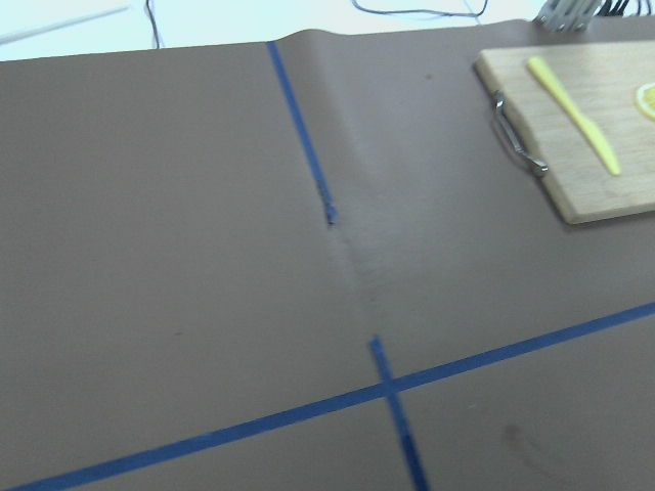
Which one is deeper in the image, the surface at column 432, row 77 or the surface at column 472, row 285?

the surface at column 432, row 77

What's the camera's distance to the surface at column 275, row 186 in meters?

about 0.422 metres

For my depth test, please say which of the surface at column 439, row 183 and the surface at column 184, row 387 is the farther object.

the surface at column 439, row 183

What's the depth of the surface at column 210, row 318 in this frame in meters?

about 0.361 metres

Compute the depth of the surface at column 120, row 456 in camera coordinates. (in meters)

about 0.313 metres

